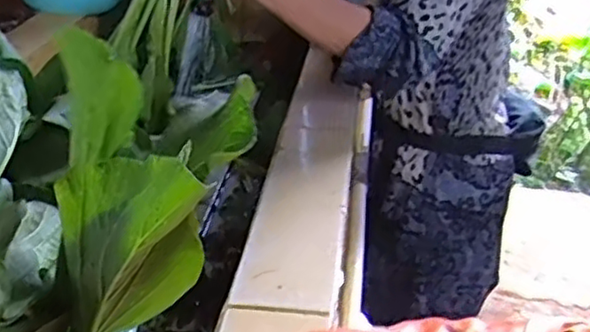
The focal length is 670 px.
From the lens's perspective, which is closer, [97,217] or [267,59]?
[97,217]

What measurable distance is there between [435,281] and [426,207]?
154mm

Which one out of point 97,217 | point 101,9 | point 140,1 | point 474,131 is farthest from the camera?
point 101,9

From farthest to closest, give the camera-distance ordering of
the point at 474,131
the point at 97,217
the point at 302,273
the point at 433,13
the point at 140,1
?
the point at 474,131 > the point at 433,13 > the point at 140,1 > the point at 302,273 > the point at 97,217

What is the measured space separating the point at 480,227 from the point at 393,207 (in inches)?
5.88

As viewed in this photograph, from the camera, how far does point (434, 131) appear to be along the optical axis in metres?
1.122

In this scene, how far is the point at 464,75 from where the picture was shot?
1092 mm

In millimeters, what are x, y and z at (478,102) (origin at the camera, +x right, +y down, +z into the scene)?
(293, -102, 1128)

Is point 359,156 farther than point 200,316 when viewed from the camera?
Yes

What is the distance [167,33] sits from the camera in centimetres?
83.6

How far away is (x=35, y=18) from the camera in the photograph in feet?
4.907

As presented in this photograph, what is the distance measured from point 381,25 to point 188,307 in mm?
432

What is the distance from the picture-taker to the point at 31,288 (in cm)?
45.4

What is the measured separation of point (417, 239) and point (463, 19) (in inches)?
15.57

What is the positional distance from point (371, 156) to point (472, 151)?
16.2cm

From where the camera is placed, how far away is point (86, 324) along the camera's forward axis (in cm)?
42.0

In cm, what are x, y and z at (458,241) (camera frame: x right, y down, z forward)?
(27.6, 13.0, 119.1)

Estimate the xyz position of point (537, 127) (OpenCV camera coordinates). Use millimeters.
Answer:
(411, -66, 1214)

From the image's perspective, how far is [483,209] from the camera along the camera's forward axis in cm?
117.6

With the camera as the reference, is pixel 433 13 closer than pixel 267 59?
Yes

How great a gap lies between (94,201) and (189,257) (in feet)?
0.256

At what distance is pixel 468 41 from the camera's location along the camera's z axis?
106.1 cm

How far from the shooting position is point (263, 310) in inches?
23.54
